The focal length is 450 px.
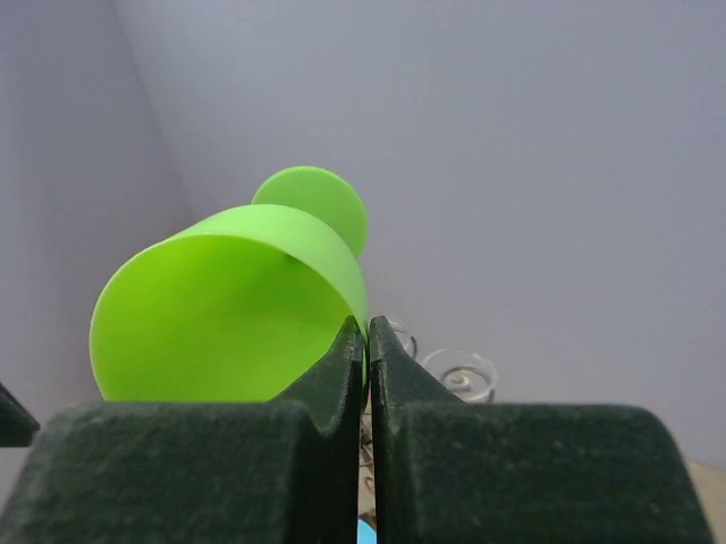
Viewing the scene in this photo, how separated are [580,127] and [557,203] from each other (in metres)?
0.097

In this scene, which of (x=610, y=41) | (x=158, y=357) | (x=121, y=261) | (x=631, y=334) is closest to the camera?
(x=158, y=357)

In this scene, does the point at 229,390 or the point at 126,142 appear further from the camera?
the point at 126,142

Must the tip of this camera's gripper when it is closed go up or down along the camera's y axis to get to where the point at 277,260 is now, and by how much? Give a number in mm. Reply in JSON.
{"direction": "up", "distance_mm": 24}

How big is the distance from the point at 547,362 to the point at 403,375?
0.679 m

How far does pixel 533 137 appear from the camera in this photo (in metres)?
0.541

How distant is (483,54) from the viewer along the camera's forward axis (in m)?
0.517

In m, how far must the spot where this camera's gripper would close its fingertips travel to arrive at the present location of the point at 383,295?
0.653

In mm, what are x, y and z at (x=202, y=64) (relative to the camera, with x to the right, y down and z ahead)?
(-271, -346, 712)

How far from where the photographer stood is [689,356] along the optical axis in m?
0.588

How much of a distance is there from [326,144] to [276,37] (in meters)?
0.162

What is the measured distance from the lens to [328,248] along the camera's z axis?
0.481 feet

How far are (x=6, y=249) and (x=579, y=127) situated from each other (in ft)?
2.641

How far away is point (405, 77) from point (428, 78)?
3.1 cm

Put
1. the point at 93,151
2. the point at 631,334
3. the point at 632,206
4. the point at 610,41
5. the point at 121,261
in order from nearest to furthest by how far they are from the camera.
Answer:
the point at 610,41
the point at 632,206
the point at 631,334
the point at 93,151
the point at 121,261

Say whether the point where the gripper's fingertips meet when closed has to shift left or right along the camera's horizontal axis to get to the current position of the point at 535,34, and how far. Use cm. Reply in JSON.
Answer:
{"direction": "right", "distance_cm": 18.2}

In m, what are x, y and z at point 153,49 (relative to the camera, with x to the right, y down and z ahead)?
(-0.365, -0.385, 0.740)

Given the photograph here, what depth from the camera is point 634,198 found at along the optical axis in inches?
20.52

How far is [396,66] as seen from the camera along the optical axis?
22.55 inches

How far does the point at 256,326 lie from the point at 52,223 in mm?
702

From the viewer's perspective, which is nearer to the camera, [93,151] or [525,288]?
[525,288]

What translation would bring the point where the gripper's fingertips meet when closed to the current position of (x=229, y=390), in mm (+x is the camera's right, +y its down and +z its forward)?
(-51, 26, 15)

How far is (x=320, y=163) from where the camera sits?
2.340 ft

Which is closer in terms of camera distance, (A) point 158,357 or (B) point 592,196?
(A) point 158,357

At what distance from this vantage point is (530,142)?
1.790 feet

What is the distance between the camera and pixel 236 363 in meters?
0.170

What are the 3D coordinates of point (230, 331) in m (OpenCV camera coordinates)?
(-0.055, 0.021, 0.174)
